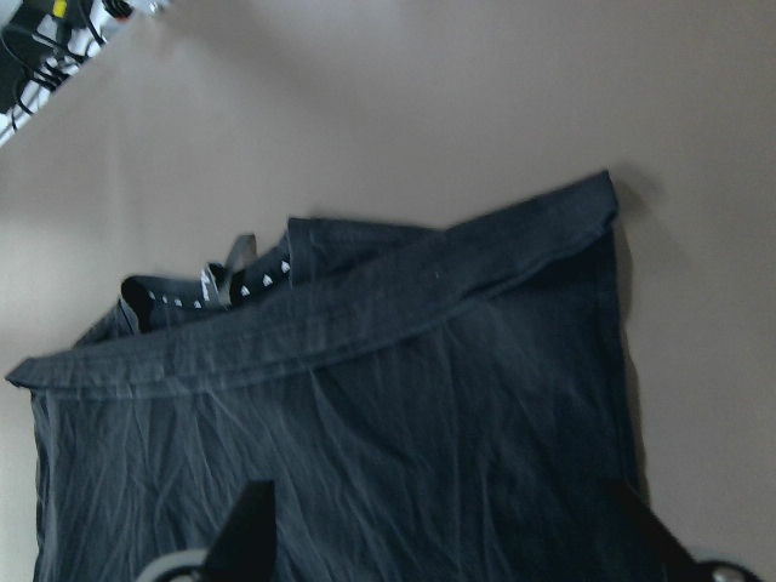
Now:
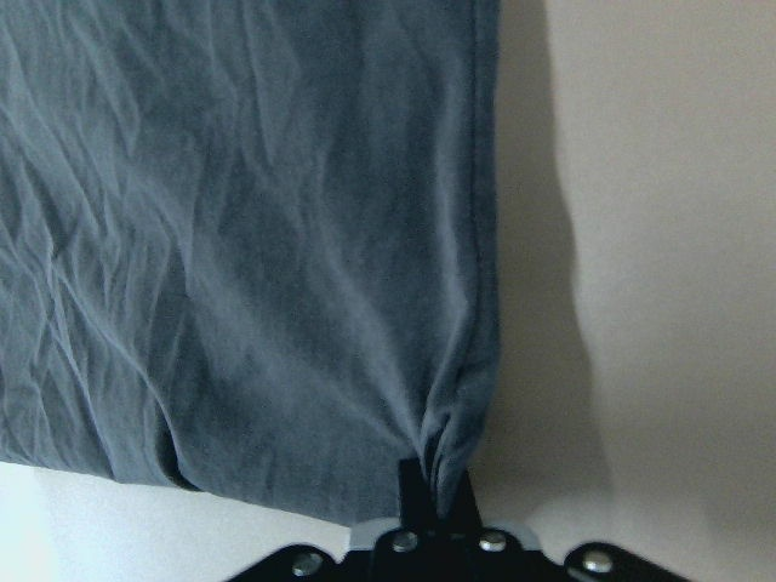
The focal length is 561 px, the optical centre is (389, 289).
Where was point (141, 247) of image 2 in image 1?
out of view
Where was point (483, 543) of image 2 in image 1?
on the gripper
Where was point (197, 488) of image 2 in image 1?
out of view
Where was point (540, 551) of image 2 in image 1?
on the gripper
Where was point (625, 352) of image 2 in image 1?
out of view
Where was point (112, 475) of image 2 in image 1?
out of view
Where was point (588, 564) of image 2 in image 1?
on the gripper
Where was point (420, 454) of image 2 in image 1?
out of view
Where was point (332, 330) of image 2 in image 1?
out of view
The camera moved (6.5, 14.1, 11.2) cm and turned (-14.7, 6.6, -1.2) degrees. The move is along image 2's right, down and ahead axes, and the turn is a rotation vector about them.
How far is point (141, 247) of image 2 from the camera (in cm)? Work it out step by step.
In image 1: out of view, so can't triangulate
Depth by eye: about 22.1 cm
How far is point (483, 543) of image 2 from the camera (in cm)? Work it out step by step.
In image 1: it moves with the camera, so can't triangulate
Depth by eye: about 10.6 cm
